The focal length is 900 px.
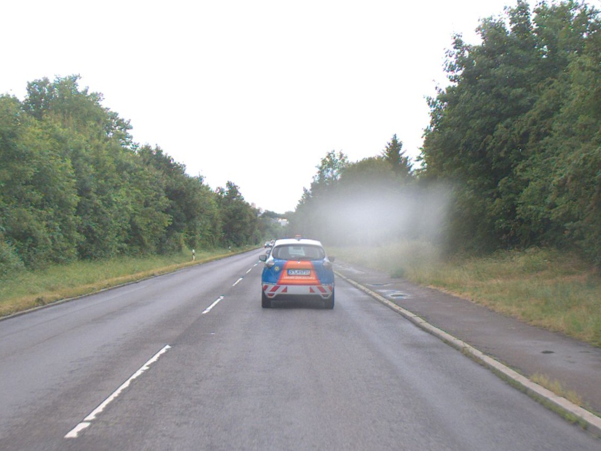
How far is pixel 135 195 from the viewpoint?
60.2 m

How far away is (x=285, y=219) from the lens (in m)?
19.7

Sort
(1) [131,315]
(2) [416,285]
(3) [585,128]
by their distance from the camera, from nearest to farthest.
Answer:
(1) [131,315]
(3) [585,128]
(2) [416,285]

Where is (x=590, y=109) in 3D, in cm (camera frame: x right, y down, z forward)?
(821, -312, 2538)

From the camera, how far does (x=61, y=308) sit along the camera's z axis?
22.2m

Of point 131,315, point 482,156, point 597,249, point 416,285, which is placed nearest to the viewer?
point 131,315

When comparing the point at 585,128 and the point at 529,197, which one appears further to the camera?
the point at 529,197

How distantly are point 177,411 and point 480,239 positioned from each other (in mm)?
32332

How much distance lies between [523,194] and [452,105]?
275 inches

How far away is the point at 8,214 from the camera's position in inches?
1433

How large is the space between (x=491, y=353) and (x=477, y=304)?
827 cm

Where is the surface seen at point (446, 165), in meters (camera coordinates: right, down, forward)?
(5.79, -2.26, 35.66)

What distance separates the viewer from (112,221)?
176 ft

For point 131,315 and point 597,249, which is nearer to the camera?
point 131,315

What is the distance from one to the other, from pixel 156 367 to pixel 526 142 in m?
24.6

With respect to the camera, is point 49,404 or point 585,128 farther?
point 585,128

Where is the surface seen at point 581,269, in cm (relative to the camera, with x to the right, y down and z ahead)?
(812, 122, 2588)

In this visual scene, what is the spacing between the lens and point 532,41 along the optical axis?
111 ft

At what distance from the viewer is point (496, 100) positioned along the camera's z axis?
110ft

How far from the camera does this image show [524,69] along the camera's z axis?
33.1m

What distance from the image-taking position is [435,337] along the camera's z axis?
1461 centimetres

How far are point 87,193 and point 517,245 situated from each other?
82.4ft

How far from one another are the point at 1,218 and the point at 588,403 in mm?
29460
